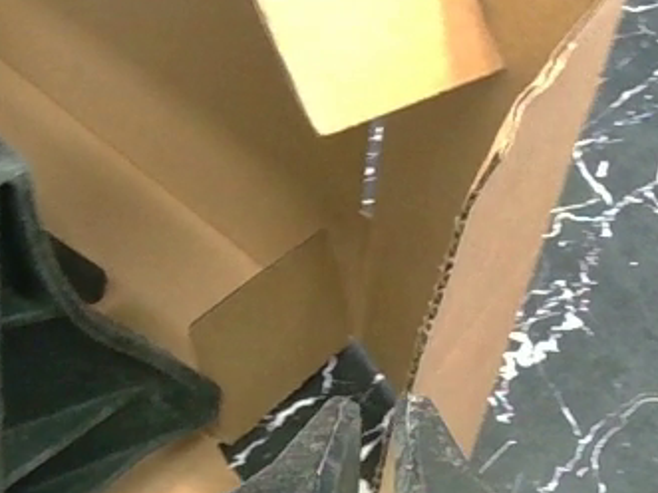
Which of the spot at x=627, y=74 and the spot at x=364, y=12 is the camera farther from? spot at x=627, y=74
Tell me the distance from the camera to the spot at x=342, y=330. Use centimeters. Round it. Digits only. 30
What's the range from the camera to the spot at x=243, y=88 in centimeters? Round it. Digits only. 28
